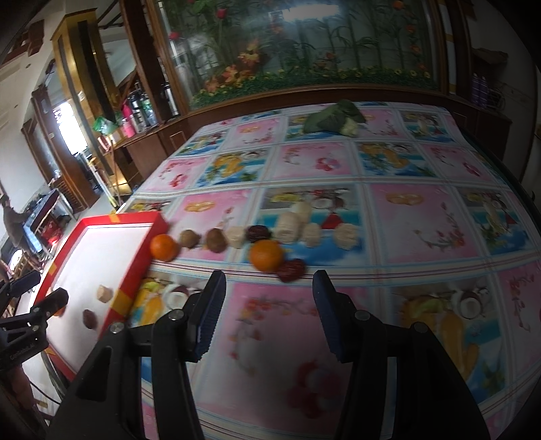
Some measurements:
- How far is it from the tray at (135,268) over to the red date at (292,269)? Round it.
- 18 cm
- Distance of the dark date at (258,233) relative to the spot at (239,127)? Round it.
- 42 cm
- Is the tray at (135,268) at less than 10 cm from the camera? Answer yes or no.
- no
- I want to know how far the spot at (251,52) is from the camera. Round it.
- 92 cm
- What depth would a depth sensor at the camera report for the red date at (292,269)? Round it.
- 18 cm
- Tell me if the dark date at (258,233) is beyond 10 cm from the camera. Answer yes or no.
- yes
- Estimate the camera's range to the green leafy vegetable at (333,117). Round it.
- 37 cm
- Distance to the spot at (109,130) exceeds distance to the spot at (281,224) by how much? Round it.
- 112 cm
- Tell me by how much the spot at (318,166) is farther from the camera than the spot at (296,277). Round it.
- 13 cm
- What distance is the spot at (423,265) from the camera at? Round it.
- 15 cm
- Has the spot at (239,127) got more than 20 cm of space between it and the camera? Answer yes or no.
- yes
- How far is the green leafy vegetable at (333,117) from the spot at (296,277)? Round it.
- 34 cm
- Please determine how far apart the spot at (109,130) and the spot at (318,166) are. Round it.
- 195 cm
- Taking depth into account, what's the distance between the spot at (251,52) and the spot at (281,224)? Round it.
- 125 cm
